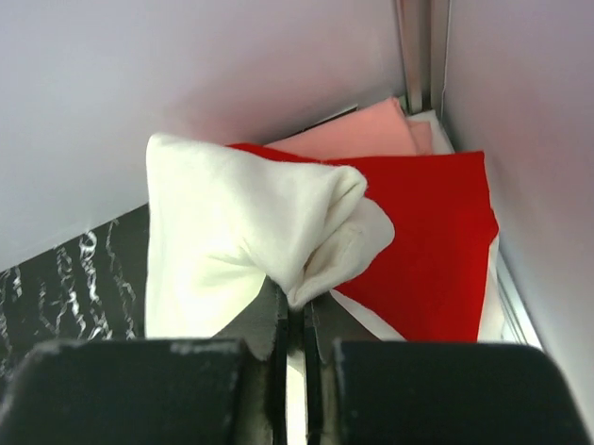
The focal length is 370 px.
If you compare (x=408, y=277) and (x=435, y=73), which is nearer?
(x=408, y=277)

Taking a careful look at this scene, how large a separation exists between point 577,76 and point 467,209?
12.1 cm

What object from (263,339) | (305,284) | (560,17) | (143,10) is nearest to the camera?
(263,339)

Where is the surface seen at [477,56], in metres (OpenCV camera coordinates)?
(0.109, -0.100, 0.220)

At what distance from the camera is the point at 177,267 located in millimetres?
156

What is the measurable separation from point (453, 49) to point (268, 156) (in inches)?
6.55

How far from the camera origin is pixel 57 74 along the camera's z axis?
22.7cm

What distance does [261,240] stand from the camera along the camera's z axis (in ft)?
0.379

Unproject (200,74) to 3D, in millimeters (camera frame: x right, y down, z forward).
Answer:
(-69, -106, 264)

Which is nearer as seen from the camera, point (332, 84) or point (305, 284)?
point (305, 284)

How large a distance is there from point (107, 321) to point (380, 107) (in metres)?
0.393

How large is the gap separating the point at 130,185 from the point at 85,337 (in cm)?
20.8

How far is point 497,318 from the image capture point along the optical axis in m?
0.281

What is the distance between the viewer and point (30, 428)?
0.097ft

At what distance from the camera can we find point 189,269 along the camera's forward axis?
0.490ft

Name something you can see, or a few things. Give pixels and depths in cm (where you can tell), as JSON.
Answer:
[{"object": "peach shirt", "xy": [357, 134], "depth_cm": 32.8}, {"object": "red shirt", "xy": [430, 231], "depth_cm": 25.3}, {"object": "cream shirt", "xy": [221, 231]}, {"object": "wall", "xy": [232, 61], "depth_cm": 26.2}]

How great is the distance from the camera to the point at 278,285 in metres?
0.116

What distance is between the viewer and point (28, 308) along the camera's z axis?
492mm
